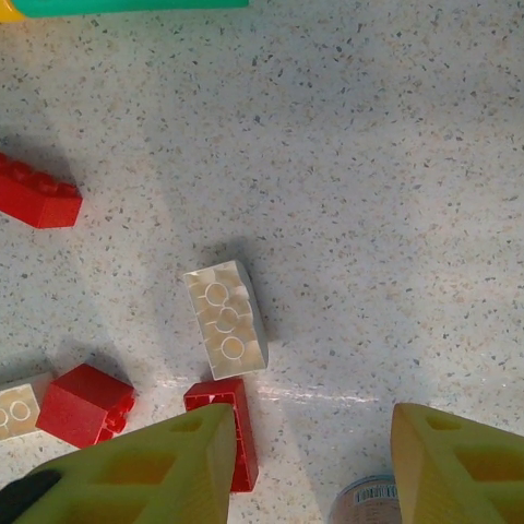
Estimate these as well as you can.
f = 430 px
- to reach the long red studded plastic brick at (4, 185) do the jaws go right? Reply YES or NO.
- NO
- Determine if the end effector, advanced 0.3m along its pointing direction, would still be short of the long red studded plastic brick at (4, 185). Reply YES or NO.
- NO
